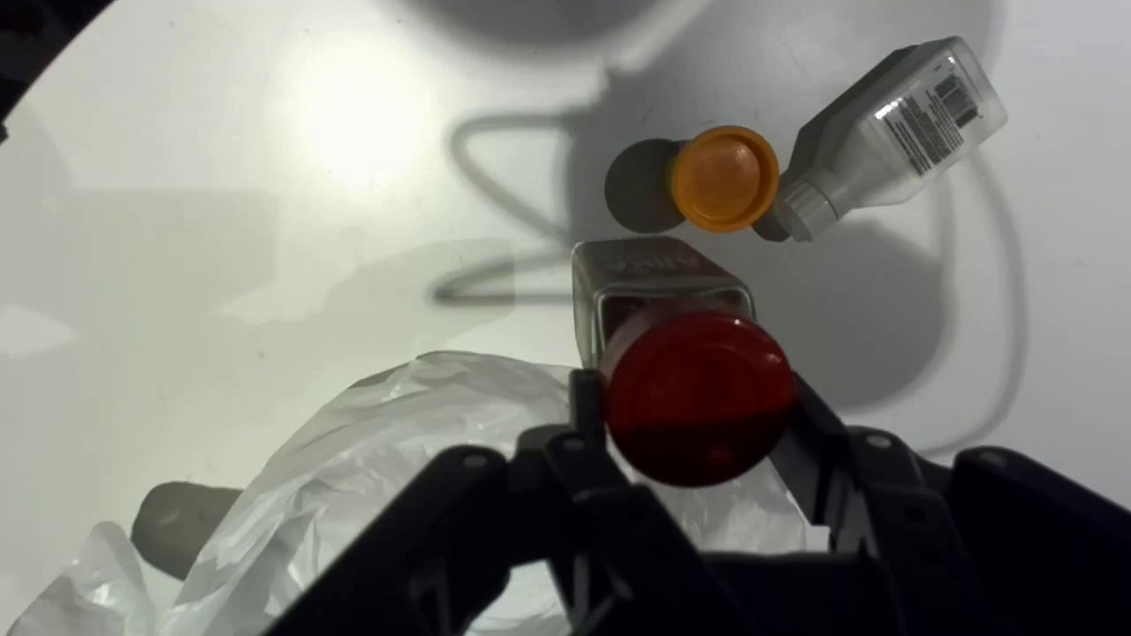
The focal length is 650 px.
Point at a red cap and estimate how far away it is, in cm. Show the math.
Pixel: (696, 372)
Edge pixels: (606, 390), (790, 406)
Size in pixels = √((790 - 606)² + (406 - 390)²) = 185 px
Physical size ≈ 4.2 cm
Distance from the camera = focal length × physical size / size in pixels = 650 × 4.2 / 185 = 14.8 cm
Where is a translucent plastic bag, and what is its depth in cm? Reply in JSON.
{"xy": [457, 398], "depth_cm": 33.4}
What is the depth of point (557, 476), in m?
0.115
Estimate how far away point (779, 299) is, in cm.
39.5
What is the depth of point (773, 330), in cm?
40.2
